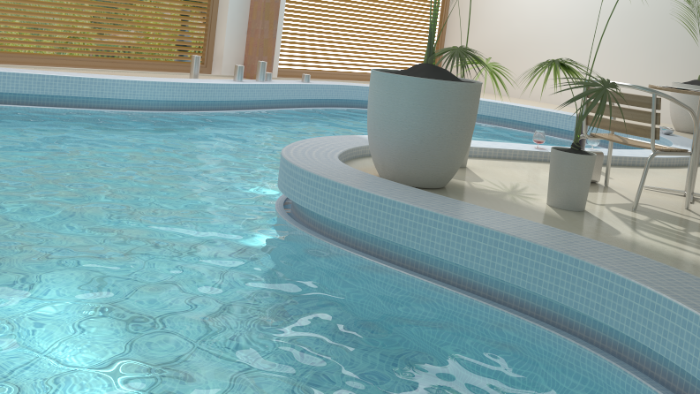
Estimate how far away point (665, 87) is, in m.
5.356
